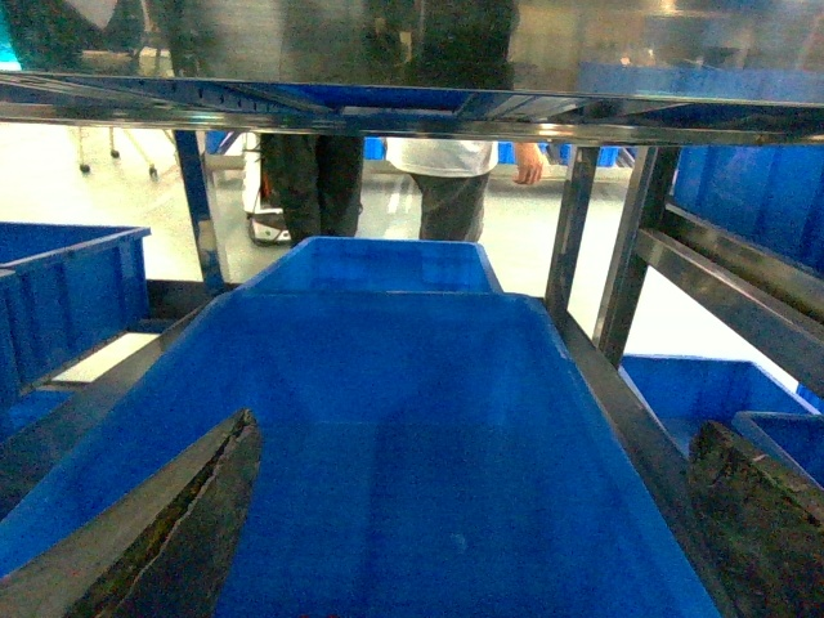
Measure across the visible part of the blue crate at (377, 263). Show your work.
True size: about 34.2 cm
Endpoints: (276, 263), (490, 265)
Apparent size = sqrt((490 - 276)^2 + (265 - 263)^2) = 214 px
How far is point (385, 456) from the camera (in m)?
0.550
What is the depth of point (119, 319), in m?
0.946
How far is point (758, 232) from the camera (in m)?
0.667
